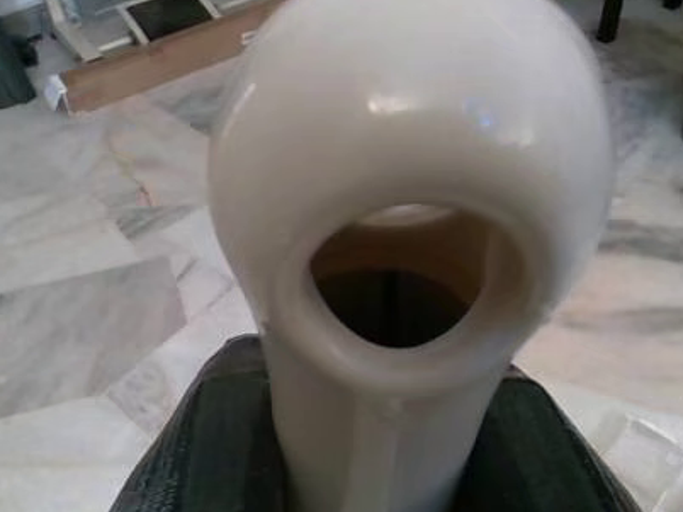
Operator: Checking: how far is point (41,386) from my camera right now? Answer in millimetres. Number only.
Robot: 1037
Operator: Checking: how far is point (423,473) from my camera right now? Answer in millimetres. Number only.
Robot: 64
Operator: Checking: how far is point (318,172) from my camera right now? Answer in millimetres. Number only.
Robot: 59
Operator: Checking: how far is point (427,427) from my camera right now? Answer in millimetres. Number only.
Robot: 60
